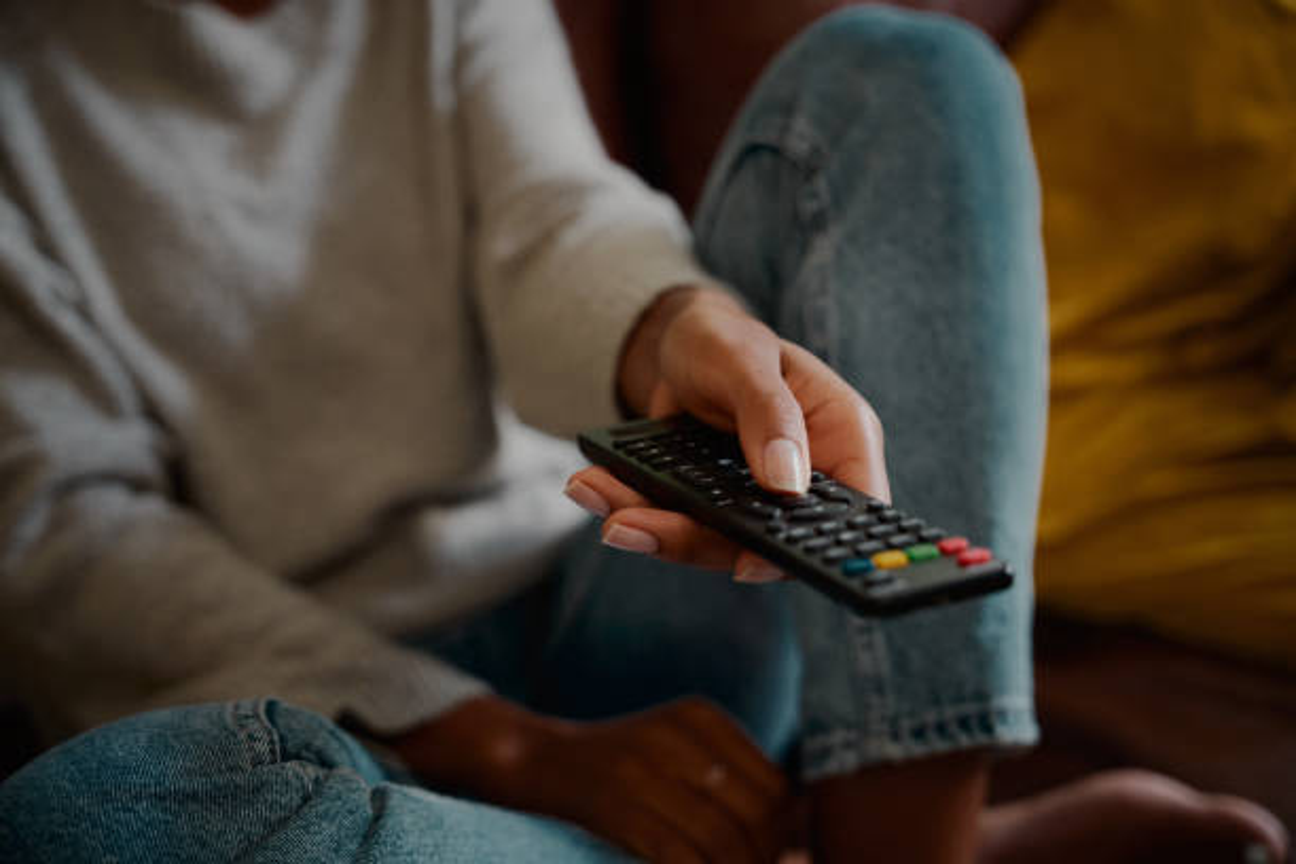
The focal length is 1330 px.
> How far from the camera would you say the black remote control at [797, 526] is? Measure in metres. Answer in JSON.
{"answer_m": 0.45}
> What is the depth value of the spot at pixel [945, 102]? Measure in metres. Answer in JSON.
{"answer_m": 0.61}
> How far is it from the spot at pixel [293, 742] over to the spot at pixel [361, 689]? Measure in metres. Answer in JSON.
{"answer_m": 0.17}
